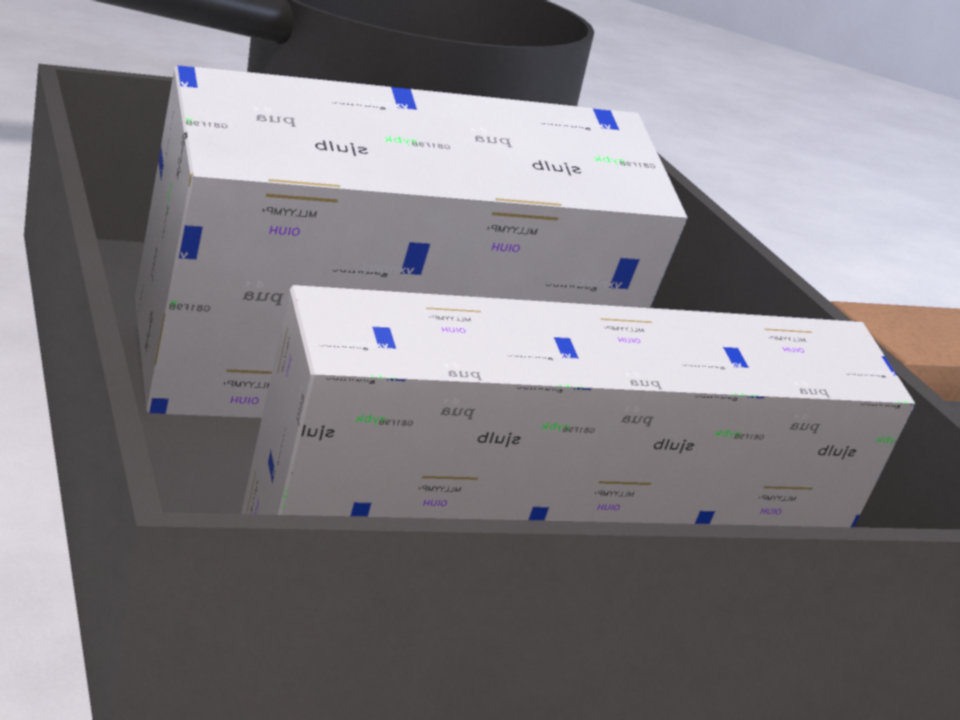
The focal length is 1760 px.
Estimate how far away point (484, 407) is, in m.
0.462
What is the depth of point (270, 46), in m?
0.840
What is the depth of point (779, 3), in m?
1.435
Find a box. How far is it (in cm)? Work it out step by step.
Location: (377, 215)
Endpoints: (145, 237), (656, 290)
Apparent size = sqrt((656 - 145)**2 + (290 - 237)**2) = 514 px
Real size ~ 17.9 cm
Depth = focal length * real size / apparent size = 1760 * 17.9 / 514 = 61.3 cm
